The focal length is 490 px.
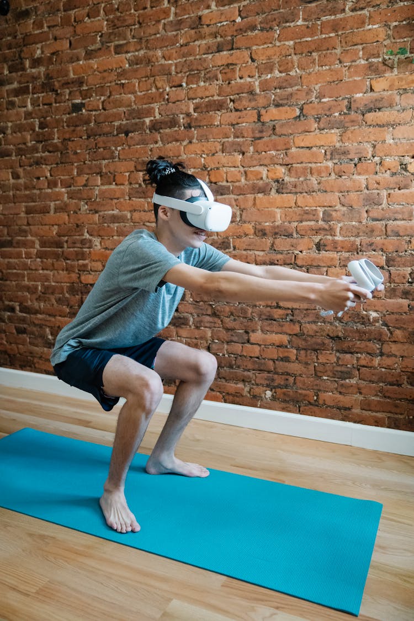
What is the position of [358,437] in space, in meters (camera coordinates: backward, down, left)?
(-2.66, 0.68, -0.82)

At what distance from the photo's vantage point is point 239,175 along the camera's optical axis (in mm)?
2814

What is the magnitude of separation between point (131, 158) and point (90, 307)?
135cm

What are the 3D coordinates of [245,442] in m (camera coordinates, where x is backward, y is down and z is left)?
(-2.71, 0.72, -0.21)

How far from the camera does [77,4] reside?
3.16 meters

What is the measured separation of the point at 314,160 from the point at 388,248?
0.60 metres

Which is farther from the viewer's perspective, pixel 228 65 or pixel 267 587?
pixel 228 65

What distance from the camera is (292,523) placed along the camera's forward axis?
1895 millimetres

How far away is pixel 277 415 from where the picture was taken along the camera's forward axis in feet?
9.30

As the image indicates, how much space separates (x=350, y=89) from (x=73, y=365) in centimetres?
191

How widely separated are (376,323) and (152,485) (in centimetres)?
140

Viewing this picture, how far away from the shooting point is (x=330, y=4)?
8.20 feet

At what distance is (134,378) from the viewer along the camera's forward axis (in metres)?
1.91

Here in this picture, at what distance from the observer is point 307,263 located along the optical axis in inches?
107

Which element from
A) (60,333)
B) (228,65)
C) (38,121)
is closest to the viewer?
(60,333)

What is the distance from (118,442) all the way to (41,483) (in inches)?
21.3

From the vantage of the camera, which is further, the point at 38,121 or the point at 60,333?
the point at 38,121

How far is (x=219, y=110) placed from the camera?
2816 mm

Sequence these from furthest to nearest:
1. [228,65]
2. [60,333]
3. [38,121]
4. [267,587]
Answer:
1. [38,121]
2. [228,65]
3. [60,333]
4. [267,587]

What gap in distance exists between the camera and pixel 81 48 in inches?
126

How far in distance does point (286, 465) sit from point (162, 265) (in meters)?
1.26

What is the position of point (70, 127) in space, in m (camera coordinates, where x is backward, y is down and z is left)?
(-3.29, -1.22, 0.91)

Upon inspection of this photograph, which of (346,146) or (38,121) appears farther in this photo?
(38,121)
